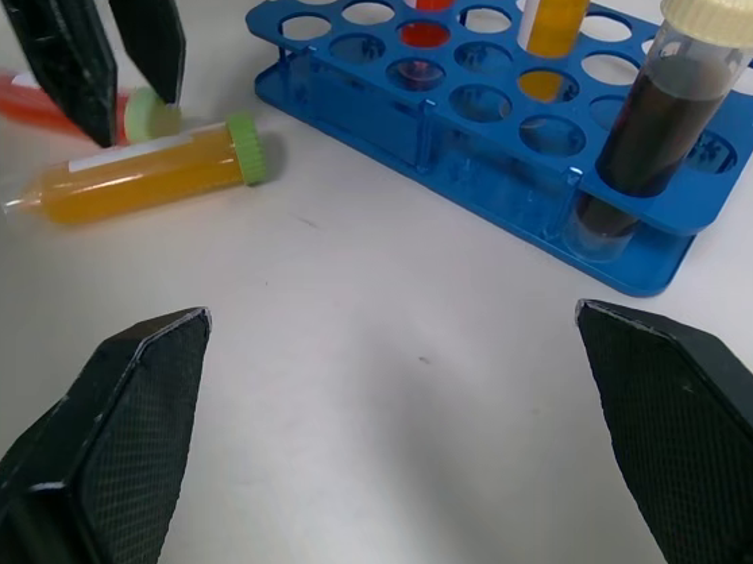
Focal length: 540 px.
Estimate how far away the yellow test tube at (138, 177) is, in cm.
25.9
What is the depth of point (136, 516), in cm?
6.7
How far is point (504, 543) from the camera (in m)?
0.171
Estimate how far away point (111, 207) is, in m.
0.246
